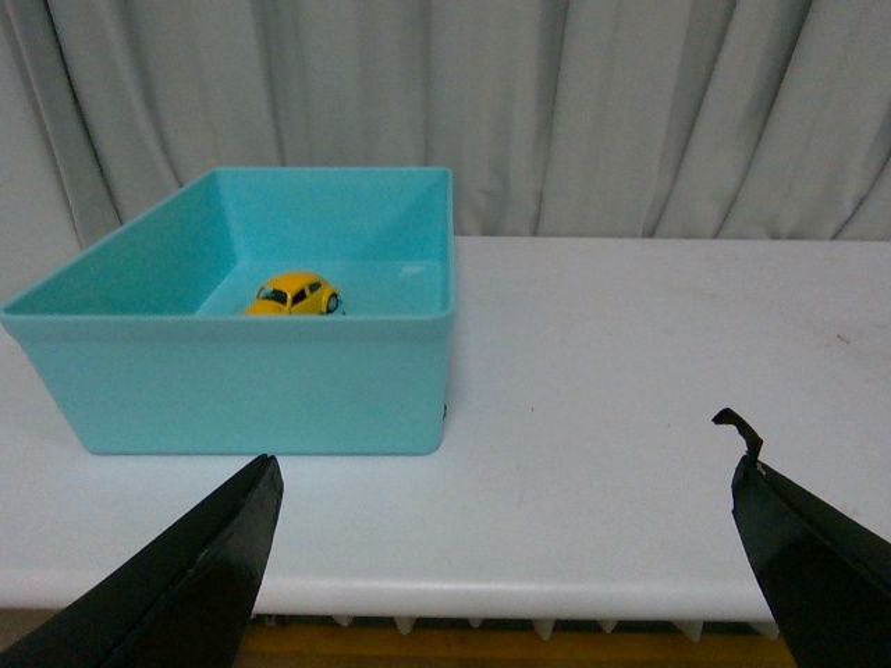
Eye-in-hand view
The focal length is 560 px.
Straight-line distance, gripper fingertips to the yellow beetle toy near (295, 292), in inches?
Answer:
16.4 inches
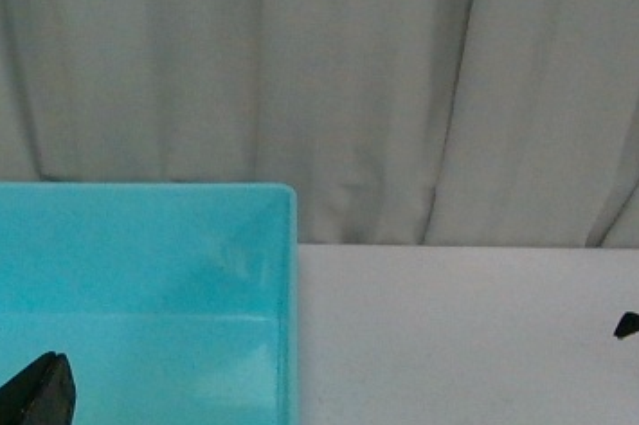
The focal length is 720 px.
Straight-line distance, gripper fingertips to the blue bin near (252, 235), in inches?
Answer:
14.4 inches
